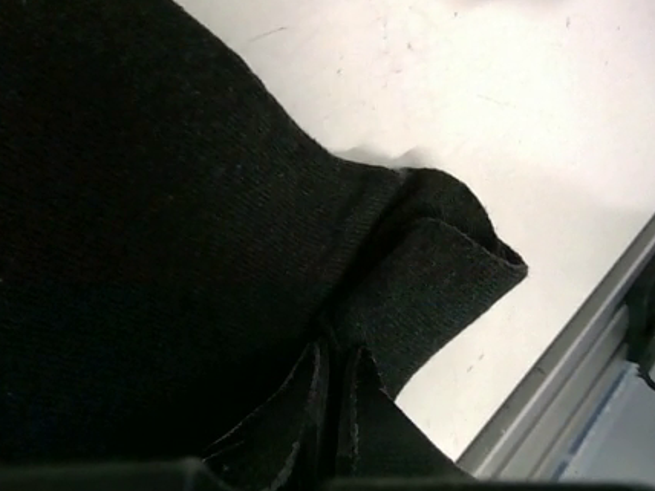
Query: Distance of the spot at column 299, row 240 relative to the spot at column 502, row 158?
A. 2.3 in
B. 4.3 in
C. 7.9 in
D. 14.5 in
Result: B. 4.3 in
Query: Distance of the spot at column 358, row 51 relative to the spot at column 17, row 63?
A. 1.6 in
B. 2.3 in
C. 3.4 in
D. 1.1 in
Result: C. 3.4 in
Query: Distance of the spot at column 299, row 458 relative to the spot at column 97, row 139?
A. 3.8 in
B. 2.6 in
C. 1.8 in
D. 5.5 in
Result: B. 2.6 in
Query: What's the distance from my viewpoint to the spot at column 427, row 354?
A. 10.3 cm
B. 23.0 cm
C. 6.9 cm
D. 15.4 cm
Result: D. 15.4 cm
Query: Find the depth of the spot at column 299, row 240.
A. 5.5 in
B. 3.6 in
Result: A. 5.5 in
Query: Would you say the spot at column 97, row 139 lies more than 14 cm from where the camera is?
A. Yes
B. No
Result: B. No
